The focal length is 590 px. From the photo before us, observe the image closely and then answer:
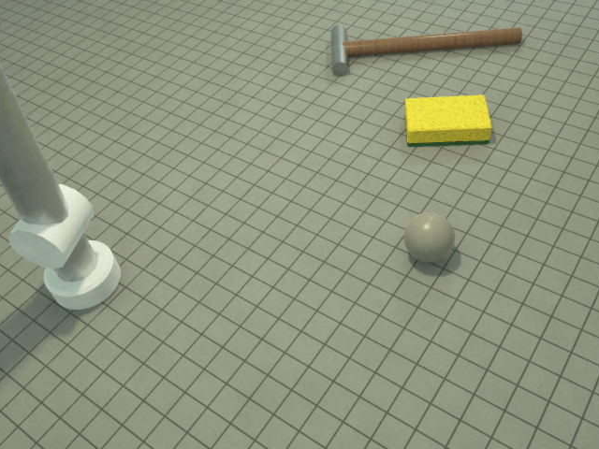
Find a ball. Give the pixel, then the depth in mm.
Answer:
[429,237], 651 mm

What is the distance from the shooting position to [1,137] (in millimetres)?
517

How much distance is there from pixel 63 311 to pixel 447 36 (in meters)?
0.697

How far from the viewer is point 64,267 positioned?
658 mm

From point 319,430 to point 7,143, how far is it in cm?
39.1

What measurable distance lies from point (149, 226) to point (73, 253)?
136mm

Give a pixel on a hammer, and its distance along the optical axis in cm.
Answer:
(413, 44), 95.2 cm

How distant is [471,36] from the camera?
0.943m

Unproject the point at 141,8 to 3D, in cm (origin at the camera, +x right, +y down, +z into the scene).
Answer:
(-30.9, -42.3, 116.1)

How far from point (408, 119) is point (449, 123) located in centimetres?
5.5

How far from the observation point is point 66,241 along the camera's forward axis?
618 millimetres

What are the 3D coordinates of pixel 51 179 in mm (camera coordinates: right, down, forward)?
(-246, -45, 585)

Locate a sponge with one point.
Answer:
[447,121]

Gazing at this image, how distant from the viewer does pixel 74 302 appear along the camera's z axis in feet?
2.229

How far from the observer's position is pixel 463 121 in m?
0.801

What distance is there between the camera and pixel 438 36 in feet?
3.112

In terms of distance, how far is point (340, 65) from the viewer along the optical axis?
0.932m
